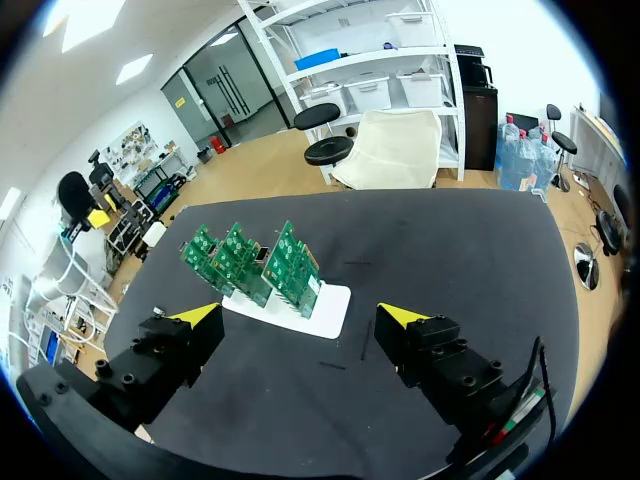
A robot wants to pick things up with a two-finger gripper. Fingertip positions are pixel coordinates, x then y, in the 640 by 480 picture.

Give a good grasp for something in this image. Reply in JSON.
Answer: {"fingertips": [[266, 299], [300, 228]]}

